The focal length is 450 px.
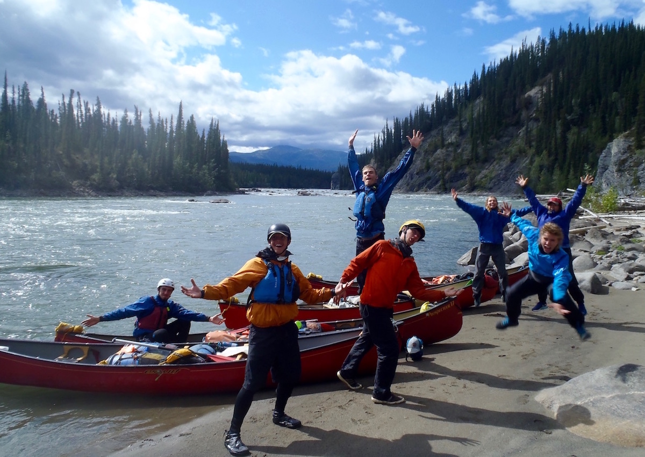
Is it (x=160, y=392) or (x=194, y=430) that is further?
(x=160, y=392)

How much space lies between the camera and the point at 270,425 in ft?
16.0

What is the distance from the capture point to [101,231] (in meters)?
28.0

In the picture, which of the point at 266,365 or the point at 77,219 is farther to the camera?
the point at 77,219

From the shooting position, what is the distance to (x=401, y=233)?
4898mm

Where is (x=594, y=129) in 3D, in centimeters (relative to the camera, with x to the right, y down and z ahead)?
(4388, -1601, 7244)

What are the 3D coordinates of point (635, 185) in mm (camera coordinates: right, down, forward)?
(26741, -3650, 38312)

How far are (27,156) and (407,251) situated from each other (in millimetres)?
86685

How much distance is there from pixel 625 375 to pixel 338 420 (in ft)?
9.85

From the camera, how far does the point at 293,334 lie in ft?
14.3

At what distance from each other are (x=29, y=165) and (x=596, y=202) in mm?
79093

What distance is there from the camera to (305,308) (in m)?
9.52

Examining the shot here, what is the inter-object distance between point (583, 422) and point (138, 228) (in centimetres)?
3044

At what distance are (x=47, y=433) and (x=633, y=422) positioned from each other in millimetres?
6657

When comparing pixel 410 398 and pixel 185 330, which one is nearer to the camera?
pixel 410 398

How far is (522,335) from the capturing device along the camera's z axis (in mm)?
7570

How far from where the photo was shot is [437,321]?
7.25m

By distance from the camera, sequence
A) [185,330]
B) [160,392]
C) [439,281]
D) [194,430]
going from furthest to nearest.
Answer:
[439,281]
[185,330]
[160,392]
[194,430]

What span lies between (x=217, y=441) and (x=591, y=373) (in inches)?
160

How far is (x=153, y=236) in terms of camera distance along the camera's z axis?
27.1 meters

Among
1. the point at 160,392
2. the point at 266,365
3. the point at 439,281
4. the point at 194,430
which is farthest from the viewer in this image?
the point at 439,281

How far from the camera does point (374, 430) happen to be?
4.51m

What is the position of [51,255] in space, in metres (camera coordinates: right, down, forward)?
(-12.25, 1.23, 20.27)
